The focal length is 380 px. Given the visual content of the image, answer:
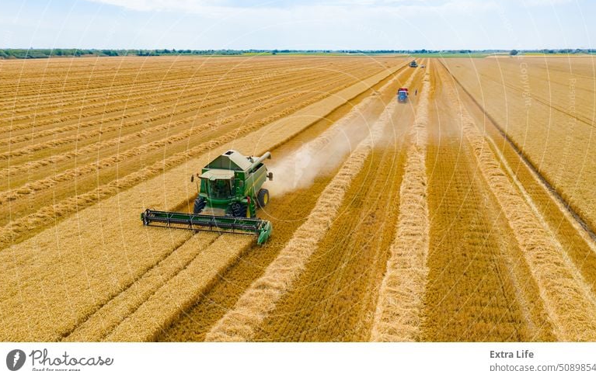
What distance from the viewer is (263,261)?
1351 centimetres

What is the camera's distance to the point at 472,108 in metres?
45.2

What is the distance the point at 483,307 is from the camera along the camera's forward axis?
11013 millimetres

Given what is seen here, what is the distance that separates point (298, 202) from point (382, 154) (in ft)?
34.0

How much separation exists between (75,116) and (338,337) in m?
35.8

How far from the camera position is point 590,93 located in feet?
187

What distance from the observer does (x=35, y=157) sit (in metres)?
24.6

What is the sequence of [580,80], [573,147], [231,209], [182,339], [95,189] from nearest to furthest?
1. [182,339]
2. [231,209]
3. [95,189]
4. [573,147]
5. [580,80]

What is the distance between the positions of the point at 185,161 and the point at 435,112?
94.2 ft

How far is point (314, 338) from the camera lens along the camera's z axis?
998 centimetres

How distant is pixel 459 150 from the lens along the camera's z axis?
27417mm

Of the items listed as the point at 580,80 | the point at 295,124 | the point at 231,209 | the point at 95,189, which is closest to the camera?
the point at 231,209

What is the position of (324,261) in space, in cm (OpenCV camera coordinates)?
(94, 272, 1343)

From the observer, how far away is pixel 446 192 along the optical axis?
19723mm

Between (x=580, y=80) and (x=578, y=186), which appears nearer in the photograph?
(x=578, y=186)

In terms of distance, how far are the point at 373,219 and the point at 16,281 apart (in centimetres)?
1321

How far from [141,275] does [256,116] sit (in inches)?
1114

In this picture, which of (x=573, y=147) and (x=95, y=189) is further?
(x=573, y=147)

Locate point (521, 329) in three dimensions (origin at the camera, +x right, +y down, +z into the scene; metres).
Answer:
(6.07, 3.92, 10.22)

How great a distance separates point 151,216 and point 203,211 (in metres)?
2.09

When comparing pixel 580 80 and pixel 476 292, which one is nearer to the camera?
pixel 476 292

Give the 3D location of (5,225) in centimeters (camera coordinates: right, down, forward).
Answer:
(-1221, 167, 1589)

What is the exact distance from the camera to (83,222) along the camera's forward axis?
16.0 meters
